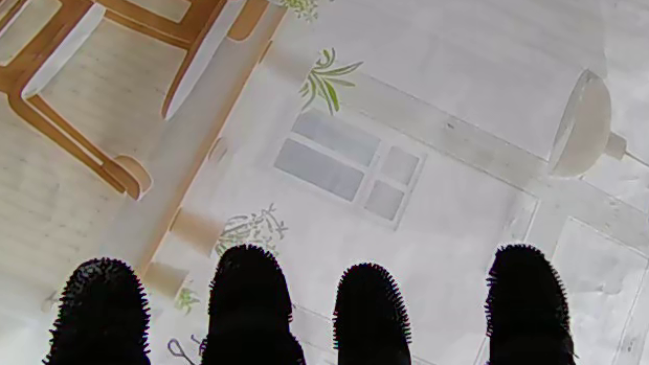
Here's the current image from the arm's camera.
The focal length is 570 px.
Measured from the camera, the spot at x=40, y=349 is 57 centimeters away.
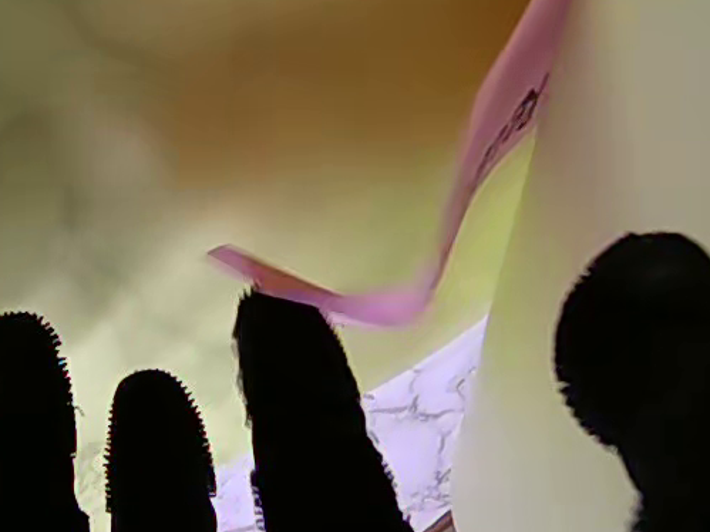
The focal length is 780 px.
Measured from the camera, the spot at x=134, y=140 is 16 centimeters away.
